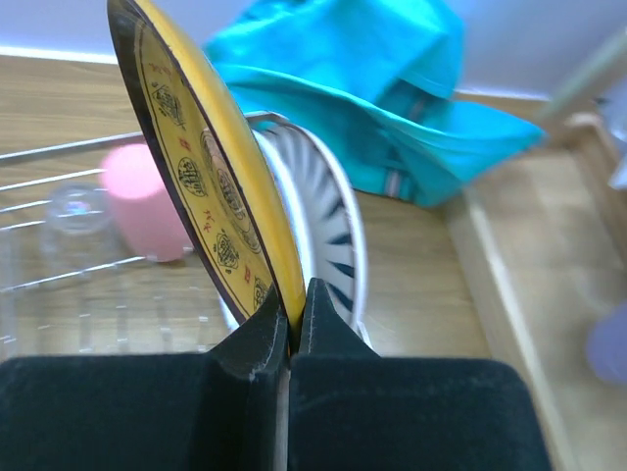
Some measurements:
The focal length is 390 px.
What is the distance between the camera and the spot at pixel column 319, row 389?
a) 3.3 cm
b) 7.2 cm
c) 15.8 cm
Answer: a)
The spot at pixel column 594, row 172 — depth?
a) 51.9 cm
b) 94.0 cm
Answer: a)
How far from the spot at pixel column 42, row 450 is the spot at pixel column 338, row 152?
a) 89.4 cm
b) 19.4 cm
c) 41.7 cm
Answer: c)
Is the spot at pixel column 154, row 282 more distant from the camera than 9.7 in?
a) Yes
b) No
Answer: a)
